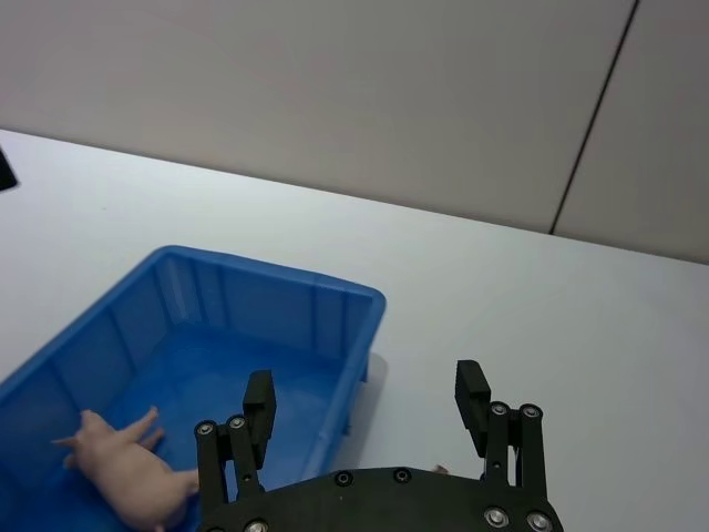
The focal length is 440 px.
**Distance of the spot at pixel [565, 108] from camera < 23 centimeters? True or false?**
False.

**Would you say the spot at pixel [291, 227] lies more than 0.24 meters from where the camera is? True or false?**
True.

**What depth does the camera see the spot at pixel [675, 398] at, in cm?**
32.8 centimeters.

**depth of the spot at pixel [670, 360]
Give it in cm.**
35.6 centimeters.

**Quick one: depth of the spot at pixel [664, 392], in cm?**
33.2 centimeters.

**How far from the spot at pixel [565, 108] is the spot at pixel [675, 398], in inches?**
10.9 inches.

